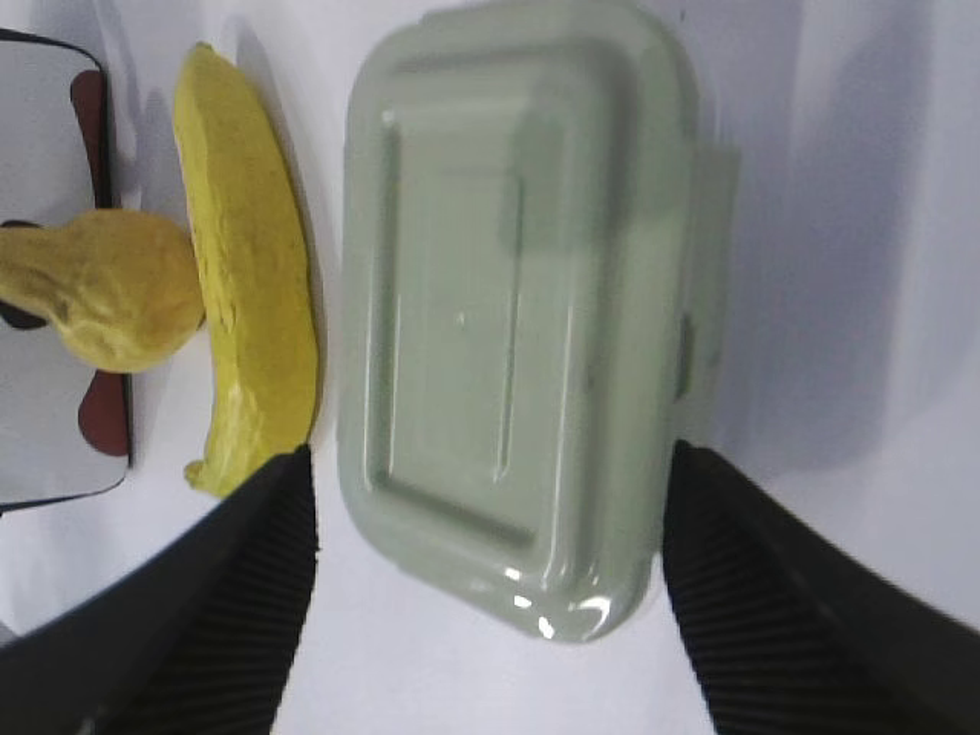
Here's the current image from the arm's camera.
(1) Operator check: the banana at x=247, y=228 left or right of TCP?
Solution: left
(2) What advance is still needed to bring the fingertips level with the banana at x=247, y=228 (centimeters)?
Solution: 18.8
